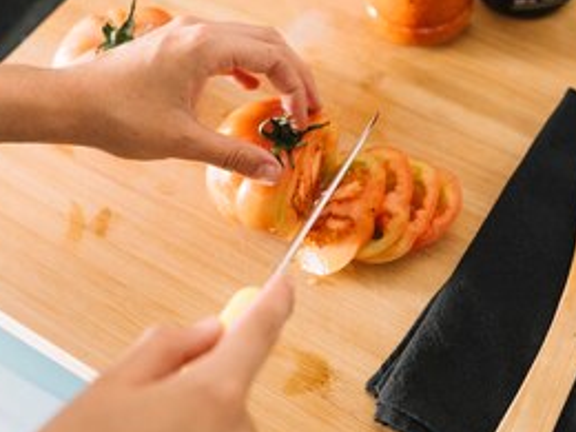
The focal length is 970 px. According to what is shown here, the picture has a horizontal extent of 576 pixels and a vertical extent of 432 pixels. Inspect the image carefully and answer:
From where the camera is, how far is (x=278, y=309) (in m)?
0.50

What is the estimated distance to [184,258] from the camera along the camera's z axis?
0.77 metres

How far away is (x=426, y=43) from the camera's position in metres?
0.87

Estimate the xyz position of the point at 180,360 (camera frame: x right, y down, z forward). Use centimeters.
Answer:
(-5, 7, 50)

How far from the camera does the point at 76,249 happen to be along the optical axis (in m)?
0.78

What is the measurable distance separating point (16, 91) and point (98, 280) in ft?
0.56

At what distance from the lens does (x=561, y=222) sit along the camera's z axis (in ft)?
2.41

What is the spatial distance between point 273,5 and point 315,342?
14.0 inches

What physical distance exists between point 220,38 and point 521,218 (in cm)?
26

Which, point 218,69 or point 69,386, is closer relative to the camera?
point 218,69

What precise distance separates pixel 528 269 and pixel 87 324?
1.09 ft

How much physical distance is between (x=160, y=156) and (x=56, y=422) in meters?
0.30

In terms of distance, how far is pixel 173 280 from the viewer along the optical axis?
758 mm

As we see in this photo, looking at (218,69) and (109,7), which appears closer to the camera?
(218,69)

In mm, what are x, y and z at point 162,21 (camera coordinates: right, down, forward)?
(-112, -175, 863)

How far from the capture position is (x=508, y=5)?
2.90ft

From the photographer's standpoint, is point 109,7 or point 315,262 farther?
point 109,7

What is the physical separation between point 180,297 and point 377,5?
326 millimetres

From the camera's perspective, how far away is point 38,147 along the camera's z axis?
0.83 metres

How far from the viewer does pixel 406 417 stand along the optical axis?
66 cm

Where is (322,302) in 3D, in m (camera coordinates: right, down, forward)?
(0.03, 0.06, 0.74)
